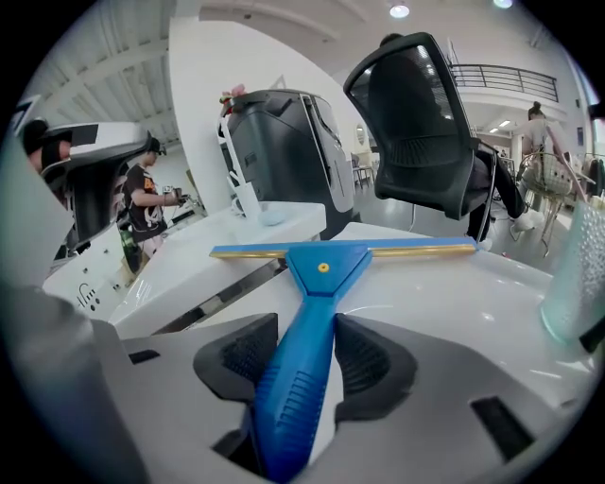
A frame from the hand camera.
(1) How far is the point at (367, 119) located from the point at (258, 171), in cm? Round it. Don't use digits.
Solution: sixty centimetres
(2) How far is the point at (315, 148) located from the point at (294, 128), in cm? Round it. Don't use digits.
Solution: sixteen centimetres
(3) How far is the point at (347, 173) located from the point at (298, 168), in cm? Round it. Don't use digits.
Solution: forty-two centimetres
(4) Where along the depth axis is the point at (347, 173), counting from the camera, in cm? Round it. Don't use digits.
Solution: ninety-four centimetres
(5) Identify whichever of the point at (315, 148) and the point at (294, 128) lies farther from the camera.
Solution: the point at (315, 148)
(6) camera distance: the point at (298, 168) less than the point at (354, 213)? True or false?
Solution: true
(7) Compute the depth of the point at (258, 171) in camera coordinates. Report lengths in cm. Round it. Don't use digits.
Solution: sixty-eight centimetres
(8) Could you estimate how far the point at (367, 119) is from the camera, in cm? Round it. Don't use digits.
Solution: fifty-two centimetres
